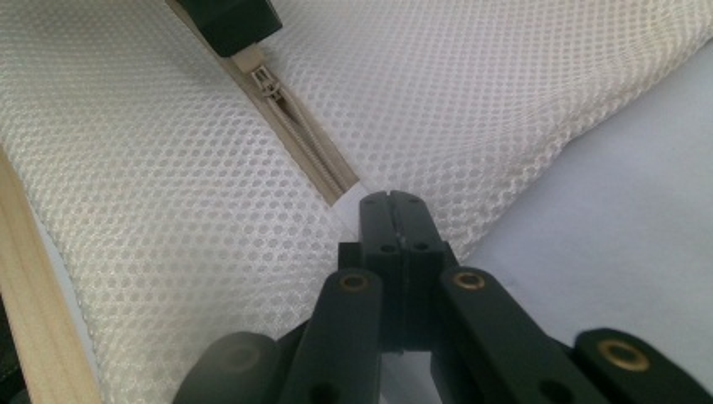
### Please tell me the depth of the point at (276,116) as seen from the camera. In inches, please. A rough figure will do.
4 in

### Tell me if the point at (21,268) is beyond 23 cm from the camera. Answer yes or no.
no

